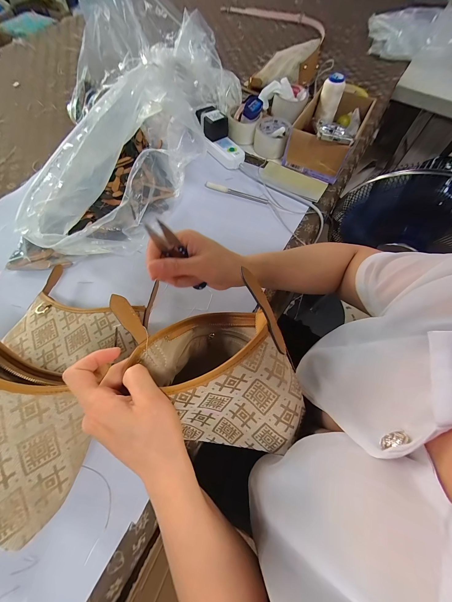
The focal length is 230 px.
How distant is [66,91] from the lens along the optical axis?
2.284 feet

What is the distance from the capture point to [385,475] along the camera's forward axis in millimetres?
169

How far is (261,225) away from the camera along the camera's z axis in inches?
20.30

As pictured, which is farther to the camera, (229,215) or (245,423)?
(229,215)

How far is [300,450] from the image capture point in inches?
8.99

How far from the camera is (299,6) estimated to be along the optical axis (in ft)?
3.682

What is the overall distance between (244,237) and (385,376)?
0.391 meters

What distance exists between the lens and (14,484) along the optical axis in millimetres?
212

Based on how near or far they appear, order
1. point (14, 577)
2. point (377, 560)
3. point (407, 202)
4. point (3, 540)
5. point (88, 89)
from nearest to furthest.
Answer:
1. point (377, 560)
2. point (3, 540)
3. point (14, 577)
4. point (407, 202)
5. point (88, 89)

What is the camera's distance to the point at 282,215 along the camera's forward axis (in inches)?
20.06

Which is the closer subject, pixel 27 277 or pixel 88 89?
pixel 27 277

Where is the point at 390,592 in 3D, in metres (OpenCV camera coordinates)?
(0.094, 0.167, 0.134)

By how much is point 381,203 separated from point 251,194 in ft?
0.947

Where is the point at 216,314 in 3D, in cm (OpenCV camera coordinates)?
(-1.3, 1.8, 30.8)

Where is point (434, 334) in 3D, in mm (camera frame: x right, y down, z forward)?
(174, 28, 195)

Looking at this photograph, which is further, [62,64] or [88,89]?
[62,64]

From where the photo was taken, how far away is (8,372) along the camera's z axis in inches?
10.86

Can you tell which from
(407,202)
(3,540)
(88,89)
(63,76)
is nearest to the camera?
(3,540)

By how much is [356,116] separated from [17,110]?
2.977 ft

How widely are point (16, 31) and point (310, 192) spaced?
2212 mm

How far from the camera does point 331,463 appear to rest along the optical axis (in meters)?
0.202

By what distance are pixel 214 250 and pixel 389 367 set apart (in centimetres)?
21.4

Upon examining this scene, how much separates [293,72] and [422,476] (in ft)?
2.898
